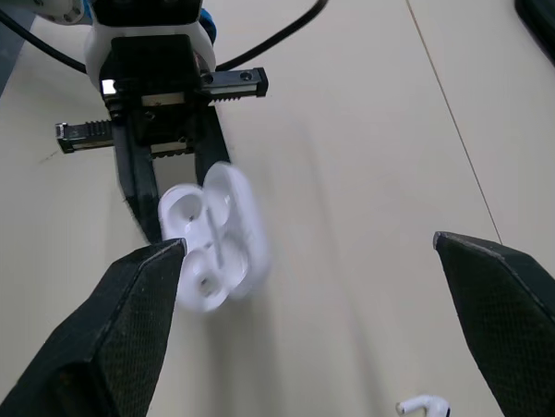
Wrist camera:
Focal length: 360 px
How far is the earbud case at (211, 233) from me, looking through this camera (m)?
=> 0.137
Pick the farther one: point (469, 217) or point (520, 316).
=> point (469, 217)
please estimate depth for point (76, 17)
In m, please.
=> 0.237
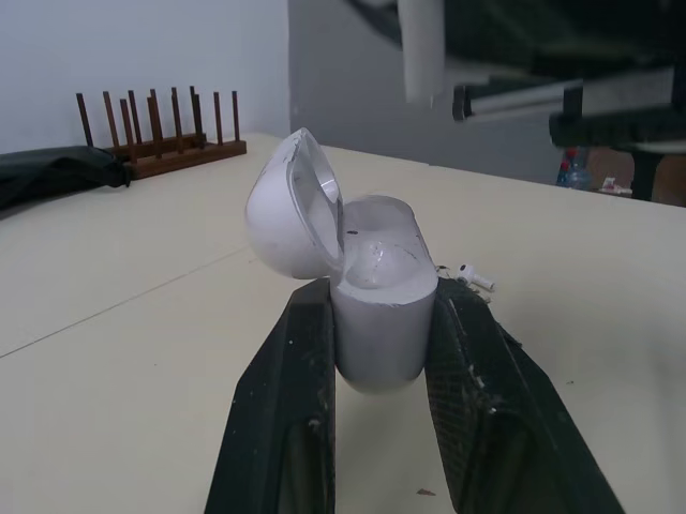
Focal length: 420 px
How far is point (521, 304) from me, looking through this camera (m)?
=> 0.295
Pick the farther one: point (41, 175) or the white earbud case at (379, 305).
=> point (41, 175)
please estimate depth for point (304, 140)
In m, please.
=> 0.097
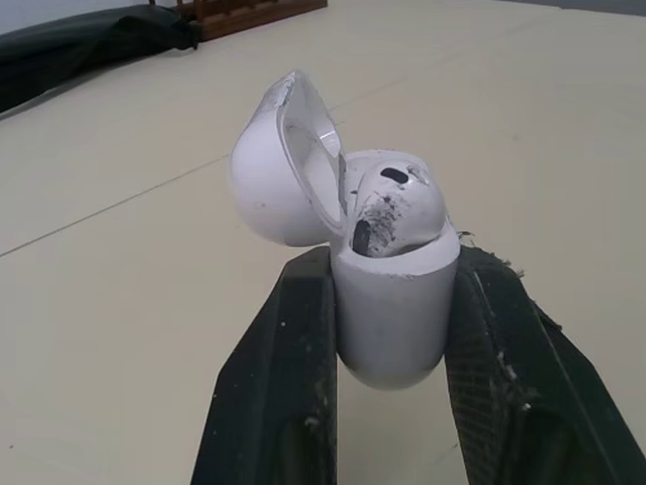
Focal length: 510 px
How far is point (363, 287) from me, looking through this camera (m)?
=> 0.074
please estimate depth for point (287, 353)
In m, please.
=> 0.065
